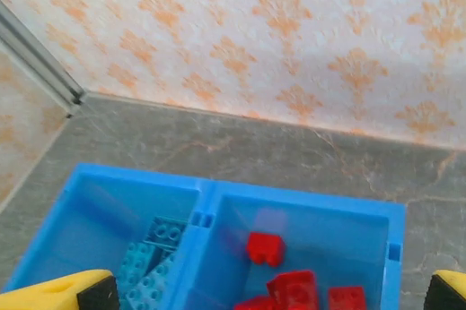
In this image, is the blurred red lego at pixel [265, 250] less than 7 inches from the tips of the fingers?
no
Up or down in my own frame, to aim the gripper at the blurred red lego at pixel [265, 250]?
down
